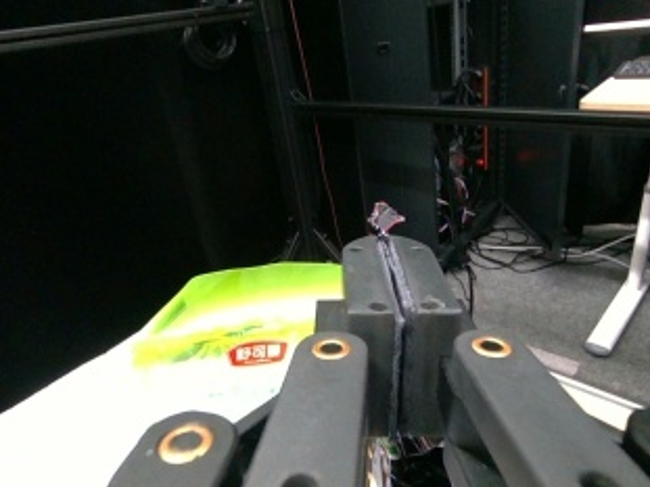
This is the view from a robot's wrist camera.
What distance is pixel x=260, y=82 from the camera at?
About 147cm.
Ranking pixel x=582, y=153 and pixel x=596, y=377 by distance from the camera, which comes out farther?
Pixel x=582, y=153, I'd say.
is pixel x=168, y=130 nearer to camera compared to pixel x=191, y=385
No
